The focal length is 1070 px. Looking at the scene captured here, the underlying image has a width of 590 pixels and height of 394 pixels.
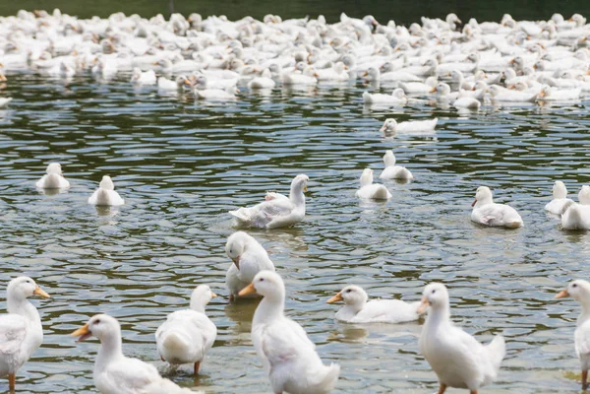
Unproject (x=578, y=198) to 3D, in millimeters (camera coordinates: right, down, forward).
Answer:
(4201, 22, 15883)

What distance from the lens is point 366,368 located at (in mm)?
9359

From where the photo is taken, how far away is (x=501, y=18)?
53.1 metres

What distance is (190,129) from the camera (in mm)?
23750

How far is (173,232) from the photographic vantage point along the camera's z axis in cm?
1445

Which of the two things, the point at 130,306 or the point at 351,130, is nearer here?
the point at 130,306

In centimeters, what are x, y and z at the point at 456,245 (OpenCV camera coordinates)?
(205, 62, 1362)

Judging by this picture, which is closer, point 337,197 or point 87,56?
point 337,197

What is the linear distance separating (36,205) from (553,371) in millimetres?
9447

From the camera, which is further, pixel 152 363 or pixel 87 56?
pixel 87 56

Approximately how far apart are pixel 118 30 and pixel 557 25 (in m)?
19.0

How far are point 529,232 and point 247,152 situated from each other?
7897 mm

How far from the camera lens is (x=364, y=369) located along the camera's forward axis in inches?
368

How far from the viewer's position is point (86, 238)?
46.5 ft

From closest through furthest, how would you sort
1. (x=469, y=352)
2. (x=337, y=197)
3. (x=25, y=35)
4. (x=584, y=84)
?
(x=469, y=352)
(x=337, y=197)
(x=584, y=84)
(x=25, y=35)

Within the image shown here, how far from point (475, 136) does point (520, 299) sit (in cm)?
1150

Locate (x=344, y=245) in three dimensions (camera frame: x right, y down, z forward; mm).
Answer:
(635, 623, 13719)

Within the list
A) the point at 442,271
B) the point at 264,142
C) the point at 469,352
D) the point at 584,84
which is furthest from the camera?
the point at 584,84

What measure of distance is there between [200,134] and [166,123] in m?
1.82

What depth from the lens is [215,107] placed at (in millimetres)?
27453

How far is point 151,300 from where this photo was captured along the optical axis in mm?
11414

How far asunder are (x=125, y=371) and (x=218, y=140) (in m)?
14.5

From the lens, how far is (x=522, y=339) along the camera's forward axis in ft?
32.9
